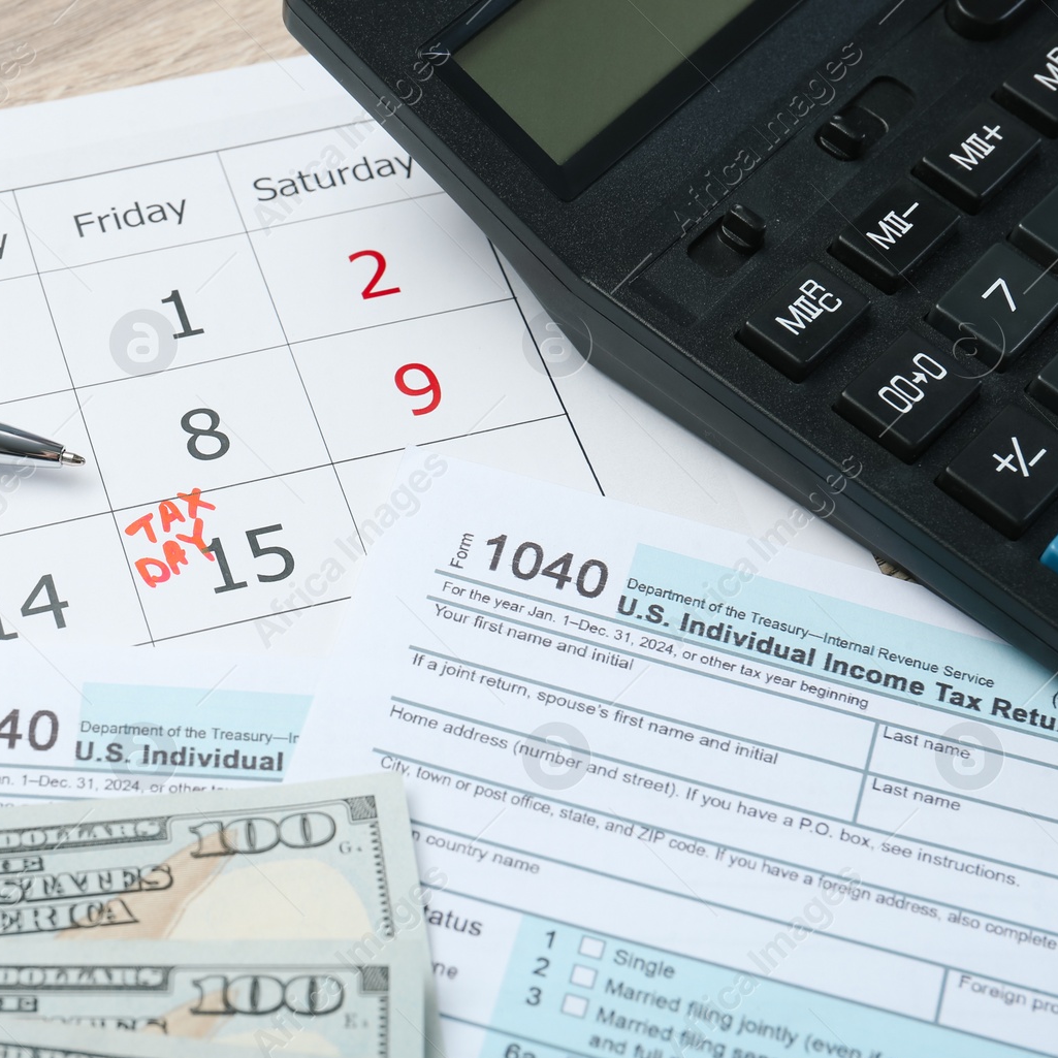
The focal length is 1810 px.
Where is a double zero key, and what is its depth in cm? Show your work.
Pixel: (908, 396)
Endpoints: (851, 421), (962, 372)
Apparent size = √((962 − 851)² + (421 − 372)²) = 121 px
True size ≈ 1.8 cm
Distance = focal length × true size / apparent size = 1810 × 1.8 / 121 = 26.9 cm
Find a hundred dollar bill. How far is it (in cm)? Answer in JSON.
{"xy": [42, 874], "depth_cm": 25.8}
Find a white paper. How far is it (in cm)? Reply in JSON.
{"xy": [44, 726], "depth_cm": 26.8}
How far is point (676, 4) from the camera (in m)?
0.289
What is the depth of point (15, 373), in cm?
29.6
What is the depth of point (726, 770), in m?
0.266
